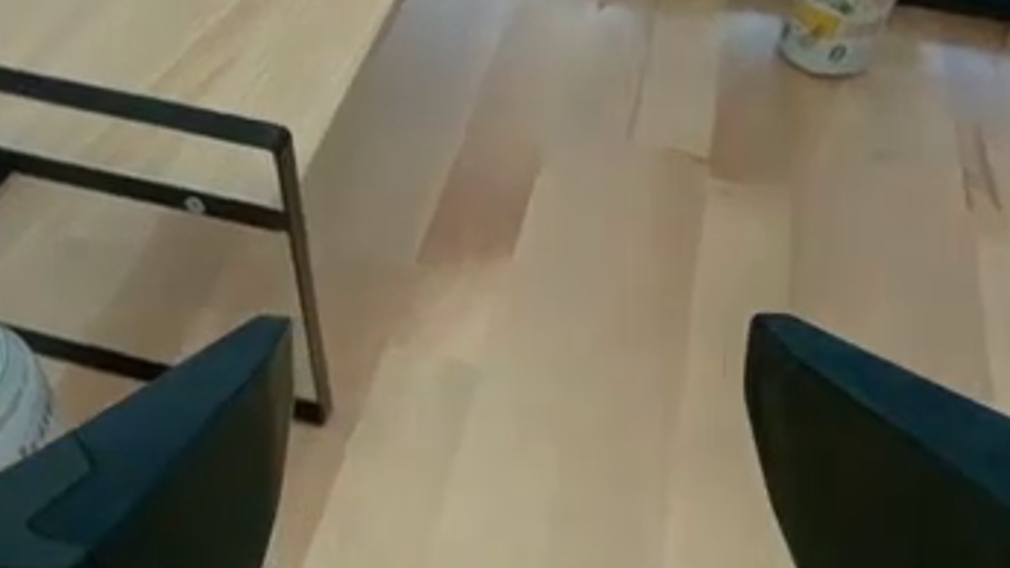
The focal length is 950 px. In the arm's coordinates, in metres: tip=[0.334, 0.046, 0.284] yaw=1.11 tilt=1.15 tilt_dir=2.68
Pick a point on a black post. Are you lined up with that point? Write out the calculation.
Black post: pixel (308, 285)
Where the gripper would land if lowered straight down: below the picture
Offset right in the picture: about -0.053 m
Offset up in the picture: about 0.167 m
Picture right, in the arm's axes = (cos(yaw), sin(yaw)) = (cos(1.11), sin(1.11)) = (0.445, 0.896)
Picture up, in the arm's axes = (-sin(yaw), cos(yaw)) = (-0.896, 0.445)
Move = offset right * picture right + offset up * picture up = -0.053 * (0.445, 0.896) + 0.167 * (-0.896, 0.445) = (-0.173, 0.027) m
New position = tip + move = (0.334, 0.046) + (-0.173, 0.027) = (0.161, 0.073) m
Length of the move = sqrt((-0.173)^2 + 0.027^2) = 0.175 m
Lined up (within 0.02 m)? 0.175 >= 0.02, so no
